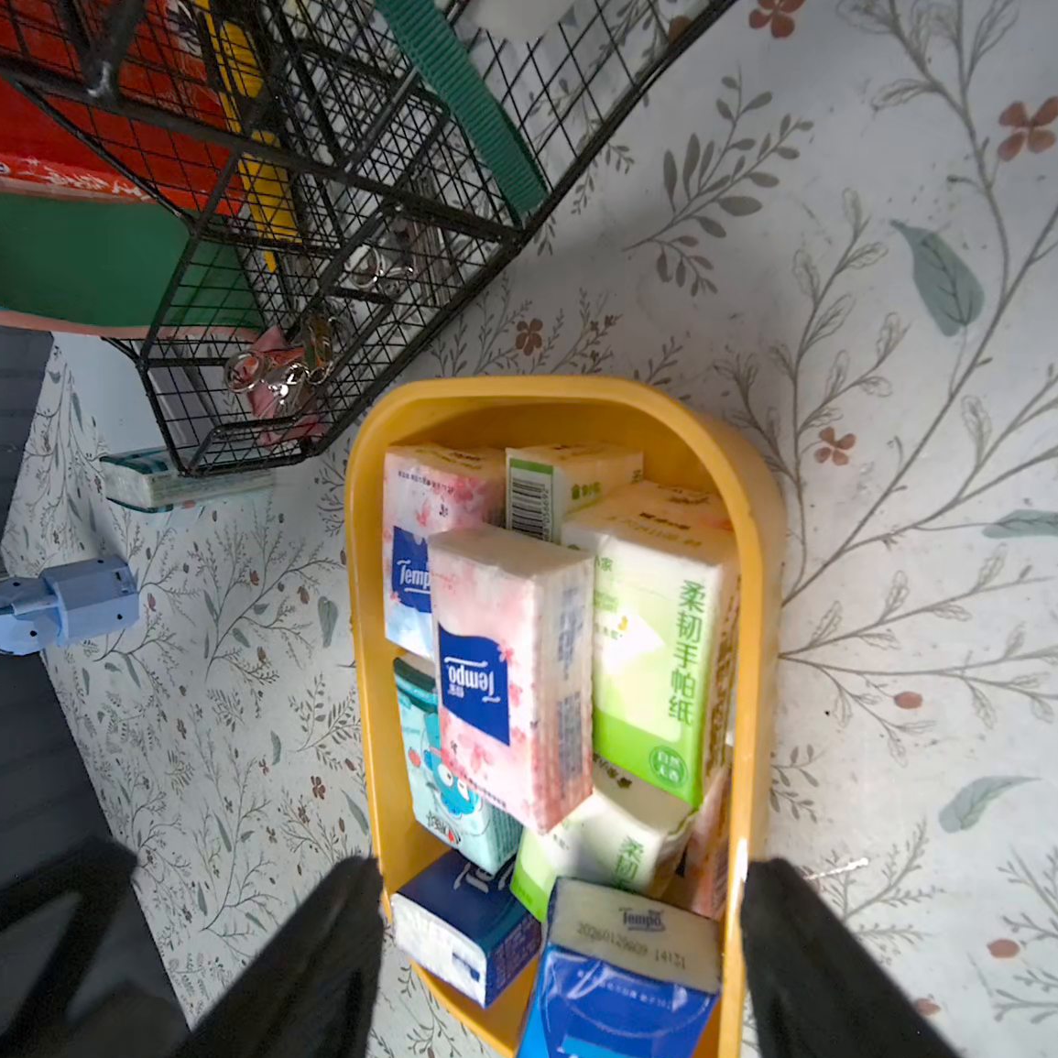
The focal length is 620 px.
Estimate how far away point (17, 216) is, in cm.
28.0
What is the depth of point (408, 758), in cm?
26.9
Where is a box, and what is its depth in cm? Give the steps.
Position in the image: (628, 982)
Edge pixels: (535, 985), (705, 1026)
Size in pixels = √((705 - 535)² + (1026 - 985)²) = 175 px
True size ≈ 5.1 cm
Depth = focal length × true size / size in pixels = 620 × 5.1 / 175 = 18.1 cm
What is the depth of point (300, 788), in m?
0.450
